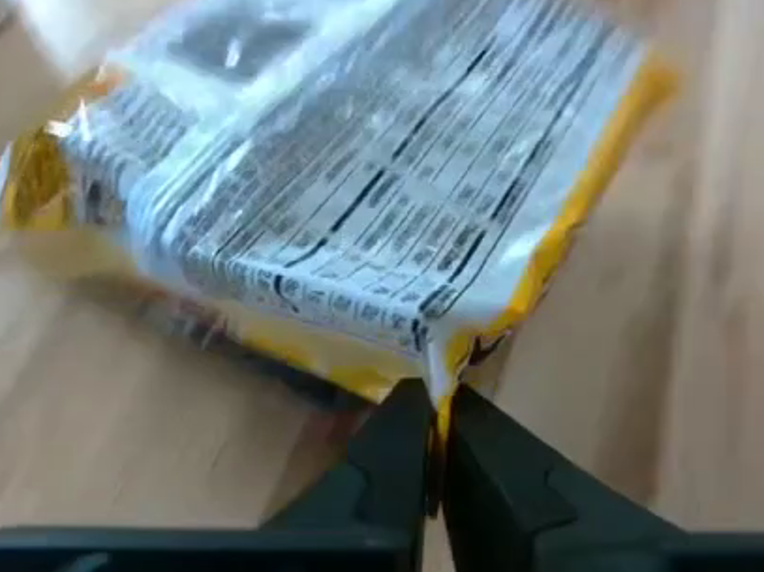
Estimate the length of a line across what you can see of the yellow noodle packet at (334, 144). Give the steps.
Physical span ≈ 9.4 cm
Opposite edges: (114, 52), (569, 242)
Apparent span = sqrt((569 - 114)^2 + (242 - 52)^2) = 493 px
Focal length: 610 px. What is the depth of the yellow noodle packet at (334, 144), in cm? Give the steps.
Distance = focal length * physical span / apparent span = 610 * 9.4 / 493 = 11.6 cm
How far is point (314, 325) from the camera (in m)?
0.101
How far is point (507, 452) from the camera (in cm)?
7.6
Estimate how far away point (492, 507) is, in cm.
7.1
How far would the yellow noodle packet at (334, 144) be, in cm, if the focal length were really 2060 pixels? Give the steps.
Distance = focal length * physical span / apparent span = 2060 * 9.4 / 493 = 39.3 cm
